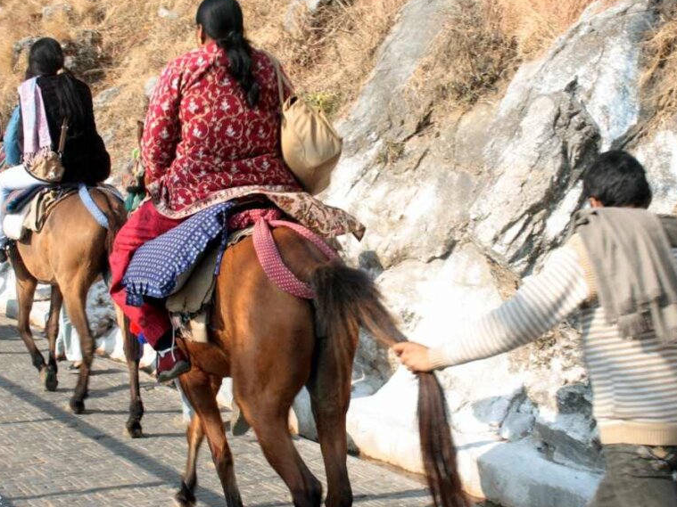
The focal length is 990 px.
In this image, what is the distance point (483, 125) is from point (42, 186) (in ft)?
12.2

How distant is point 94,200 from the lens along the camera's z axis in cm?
800

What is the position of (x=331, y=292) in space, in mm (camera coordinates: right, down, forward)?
(-32, 176, 4441)

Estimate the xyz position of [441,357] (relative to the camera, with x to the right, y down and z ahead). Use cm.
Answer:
(37, 37, 353)

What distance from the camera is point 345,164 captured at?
29.6 feet

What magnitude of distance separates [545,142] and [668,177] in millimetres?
943

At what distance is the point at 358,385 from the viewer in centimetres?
777

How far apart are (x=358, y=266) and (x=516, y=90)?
1.94 m

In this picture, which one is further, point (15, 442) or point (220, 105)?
point (15, 442)

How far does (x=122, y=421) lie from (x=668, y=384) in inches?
222

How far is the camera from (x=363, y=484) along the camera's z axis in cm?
632

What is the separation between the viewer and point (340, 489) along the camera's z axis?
4644mm

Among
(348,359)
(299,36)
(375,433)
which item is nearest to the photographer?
(348,359)

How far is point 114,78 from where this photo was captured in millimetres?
16736

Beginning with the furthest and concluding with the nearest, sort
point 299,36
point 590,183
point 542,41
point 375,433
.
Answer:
point 299,36, point 542,41, point 375,433, point 590,183

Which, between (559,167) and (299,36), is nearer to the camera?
(559,167)

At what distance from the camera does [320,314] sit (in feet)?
14.8

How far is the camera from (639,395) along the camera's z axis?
3.28 meters

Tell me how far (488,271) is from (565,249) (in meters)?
3.94

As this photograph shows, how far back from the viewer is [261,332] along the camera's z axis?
460cm

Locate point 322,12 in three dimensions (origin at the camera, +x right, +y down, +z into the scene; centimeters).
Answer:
(-19, -291, 1192)

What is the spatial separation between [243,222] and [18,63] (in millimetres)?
14607

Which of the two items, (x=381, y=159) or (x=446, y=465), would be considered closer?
(x=446, y=465)
